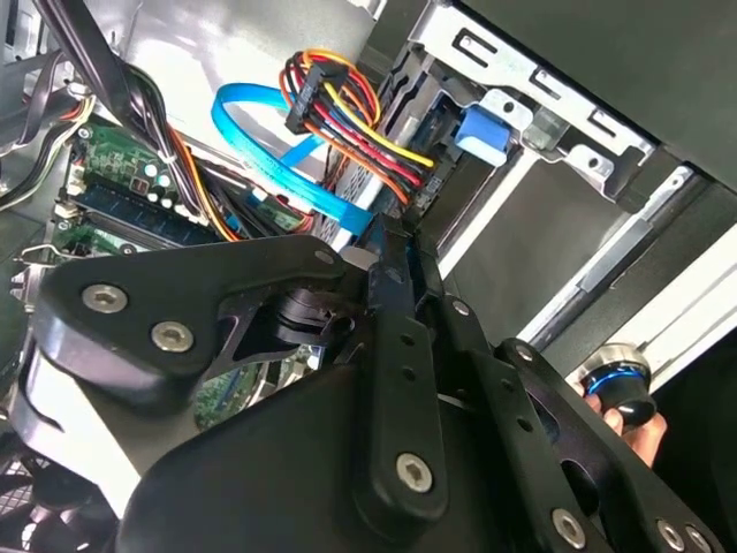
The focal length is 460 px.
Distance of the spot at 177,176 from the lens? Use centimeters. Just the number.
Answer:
23.8
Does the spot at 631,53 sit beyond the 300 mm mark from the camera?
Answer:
nope
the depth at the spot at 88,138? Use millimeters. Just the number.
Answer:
280
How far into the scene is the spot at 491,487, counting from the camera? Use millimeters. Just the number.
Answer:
75
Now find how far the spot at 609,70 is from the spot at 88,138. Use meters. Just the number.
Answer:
0.287
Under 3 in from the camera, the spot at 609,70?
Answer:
nope
